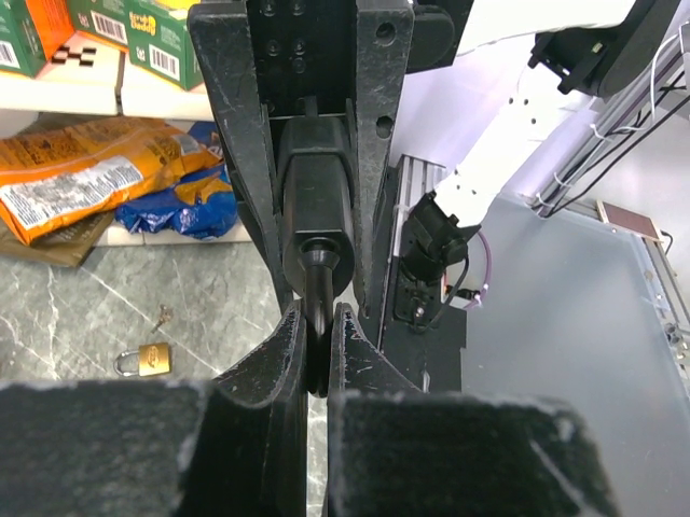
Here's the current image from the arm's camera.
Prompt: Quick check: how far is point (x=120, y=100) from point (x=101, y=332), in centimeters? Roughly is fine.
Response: 26 cm.

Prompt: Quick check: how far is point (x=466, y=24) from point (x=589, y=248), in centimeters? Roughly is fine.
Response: 69 cm.

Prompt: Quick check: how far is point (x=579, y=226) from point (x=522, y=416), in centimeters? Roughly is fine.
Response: 95 cm.

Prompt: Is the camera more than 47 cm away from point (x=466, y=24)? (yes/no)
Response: No.

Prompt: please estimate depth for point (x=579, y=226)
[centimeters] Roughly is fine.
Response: 86 cm.

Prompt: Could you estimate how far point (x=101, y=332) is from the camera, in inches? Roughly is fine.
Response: 19 in.

